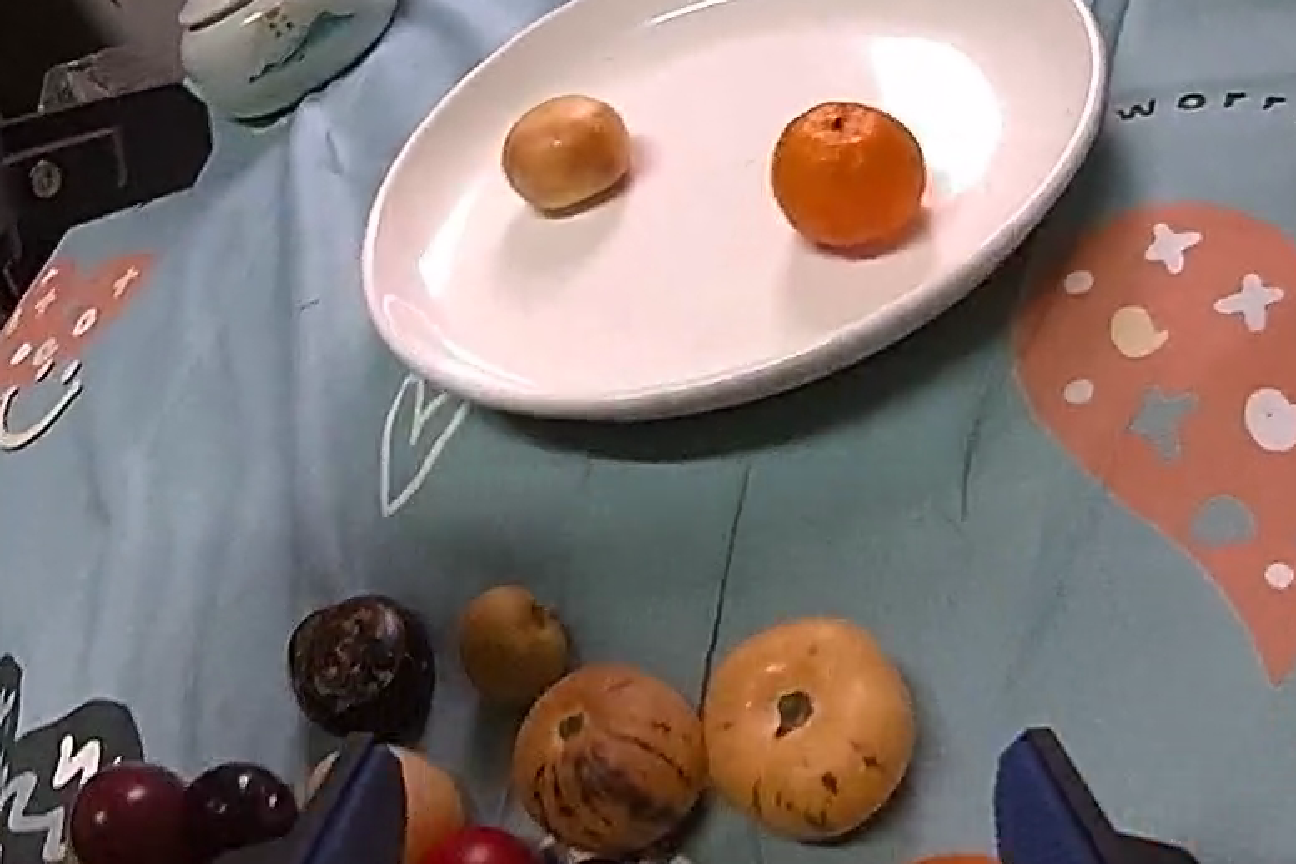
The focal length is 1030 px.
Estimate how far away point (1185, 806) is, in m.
0.18
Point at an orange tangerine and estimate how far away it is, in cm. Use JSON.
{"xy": [848, 177], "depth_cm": 27.1}
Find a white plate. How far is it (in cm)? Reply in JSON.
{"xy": [989, 249], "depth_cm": 23.7}
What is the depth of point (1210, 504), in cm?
21.5
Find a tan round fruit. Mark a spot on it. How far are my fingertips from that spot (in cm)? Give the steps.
Where the fingertips would meet: at (715, 769), depth ≈ 12.9 cm
Tan round fruit: at (567, 152), depth ≈ 33.5 cm
Forward = object depth - fingertip depth = 33.5 - 12.9 = 20.6 cm
Right of the fingertips ≈ -4.8 cm
Down from the fingertips ≈ -15.0 cm
Total distance = √(forward² + right² + down²) = √(20.6² + (-4.8)² + (-15.0)²) = 25.9 cm
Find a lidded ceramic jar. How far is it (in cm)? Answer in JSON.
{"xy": [284, 10], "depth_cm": 48.6}
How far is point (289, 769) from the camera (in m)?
0.27
